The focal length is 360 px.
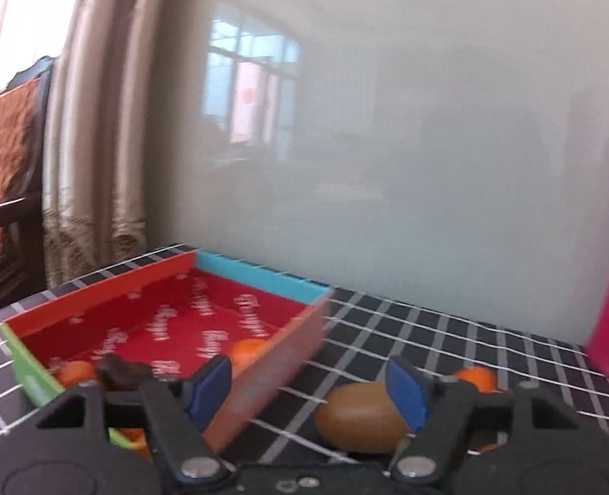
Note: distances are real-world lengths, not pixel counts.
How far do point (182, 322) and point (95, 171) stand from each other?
1.352 feet

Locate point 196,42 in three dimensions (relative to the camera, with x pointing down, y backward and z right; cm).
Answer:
(-38.7, -59.1, -20.2)

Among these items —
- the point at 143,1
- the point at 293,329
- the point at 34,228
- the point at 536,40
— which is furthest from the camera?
the point at 34,228

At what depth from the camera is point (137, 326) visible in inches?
13.44

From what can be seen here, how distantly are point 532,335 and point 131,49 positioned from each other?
2.601ft

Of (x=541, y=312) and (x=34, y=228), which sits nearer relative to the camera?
(x=541, y=312)

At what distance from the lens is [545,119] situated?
1.286ft

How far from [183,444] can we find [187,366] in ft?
0.842

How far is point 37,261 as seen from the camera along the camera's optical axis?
0.648m

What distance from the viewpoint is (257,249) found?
2.019ft

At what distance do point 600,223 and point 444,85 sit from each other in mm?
287

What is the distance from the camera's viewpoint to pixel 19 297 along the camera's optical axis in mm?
621

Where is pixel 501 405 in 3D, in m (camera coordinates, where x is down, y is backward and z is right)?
(0.038, -0.075, 0.048)

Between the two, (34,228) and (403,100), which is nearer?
(403,100)

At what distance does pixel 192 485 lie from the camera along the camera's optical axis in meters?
0.049

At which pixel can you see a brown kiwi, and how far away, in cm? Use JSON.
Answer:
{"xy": [360, 415], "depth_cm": 21.4}

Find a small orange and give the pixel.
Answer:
[473, 378]

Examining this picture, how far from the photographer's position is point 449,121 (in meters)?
0.451

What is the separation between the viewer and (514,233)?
0.439 metres

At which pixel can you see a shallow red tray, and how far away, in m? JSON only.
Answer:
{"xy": [181, 280], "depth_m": 0.396}

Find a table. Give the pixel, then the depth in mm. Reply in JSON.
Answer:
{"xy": [492, 343], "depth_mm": 394}
